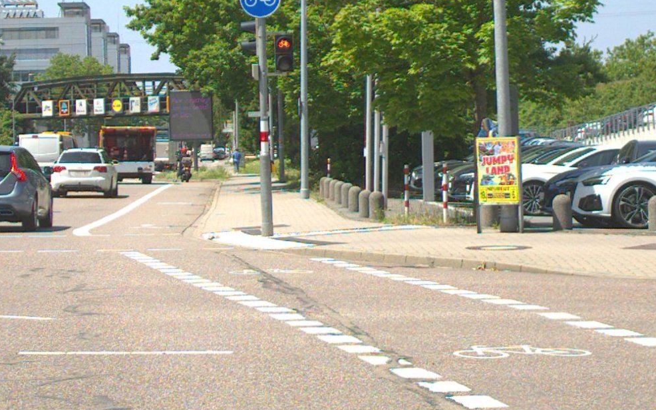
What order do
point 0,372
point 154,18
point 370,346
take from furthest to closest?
point 154,18, point 370,346, point 0,372

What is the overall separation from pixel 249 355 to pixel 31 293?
6449 millimetres

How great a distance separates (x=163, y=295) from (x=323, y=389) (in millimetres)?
7930

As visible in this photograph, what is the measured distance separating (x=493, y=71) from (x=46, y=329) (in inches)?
738

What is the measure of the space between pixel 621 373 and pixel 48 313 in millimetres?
6030

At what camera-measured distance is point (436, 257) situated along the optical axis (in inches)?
1018

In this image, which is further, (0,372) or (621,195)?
(621,195)

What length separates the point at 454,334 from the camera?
16269 mm

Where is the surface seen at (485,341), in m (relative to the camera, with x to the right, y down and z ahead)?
(1.08, 0.93, 15.72)

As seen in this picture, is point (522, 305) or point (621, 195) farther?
point (621, 195)

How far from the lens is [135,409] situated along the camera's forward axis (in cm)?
1213

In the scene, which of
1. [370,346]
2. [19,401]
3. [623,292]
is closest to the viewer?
[19,401]

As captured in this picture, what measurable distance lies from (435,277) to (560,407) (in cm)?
1097

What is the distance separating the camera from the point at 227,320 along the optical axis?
17582 millimetres

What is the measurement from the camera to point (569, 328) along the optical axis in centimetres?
1680

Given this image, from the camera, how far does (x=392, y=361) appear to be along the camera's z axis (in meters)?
14.4

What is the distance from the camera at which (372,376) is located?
13603mm

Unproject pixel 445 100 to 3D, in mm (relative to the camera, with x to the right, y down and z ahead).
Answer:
(1708, -1510, 33175)

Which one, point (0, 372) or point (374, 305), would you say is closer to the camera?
point (0, 372)

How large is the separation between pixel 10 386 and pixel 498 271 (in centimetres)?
1155

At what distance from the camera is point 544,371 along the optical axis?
13931 millimetres

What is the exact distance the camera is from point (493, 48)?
108 ft

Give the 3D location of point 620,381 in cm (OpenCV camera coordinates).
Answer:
(170, 101, 1335)
